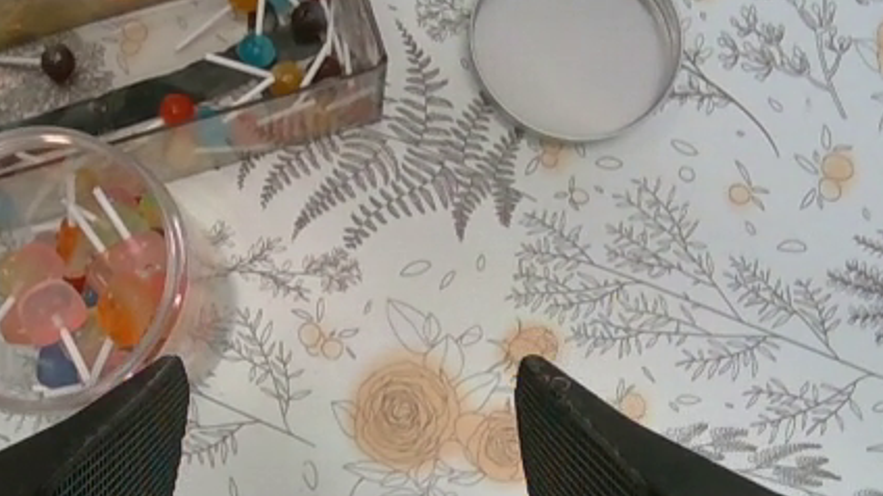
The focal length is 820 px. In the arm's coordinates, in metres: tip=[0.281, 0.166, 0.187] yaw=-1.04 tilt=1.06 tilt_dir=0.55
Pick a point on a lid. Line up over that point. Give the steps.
Lid: pixel (575, 26)
Spot straight below the gripper: (368, 402)
Gap right in the picture: about 0.086 m
Gap up in the picture: about 0.156 m
Picture right, in the arm's axes = (cos(yaw), sin(yaw)) = (cos(-1.04), sin(-1.04)) = (0.506, -0.862)
Picture up, in the arm's axes = (-sin(yaw), cos(yaw)) = (0.862, 0.506)
Move = gap right * picture right + gap up * picture up = 0.086 * (0.506, -0.862) + 0.156 * (0.862, 0.506) = (0.178, 0.005) m
New position = tip + move = (0.281, 0.166) + (0.178, 0.005) = (0.459, 0.171) m
Length of the move = sqrt(0.178^2 + 0.005^2) = 0.178 m
Lined up before moving (within 0.02 m)? 0.178 >= 0.02, so no
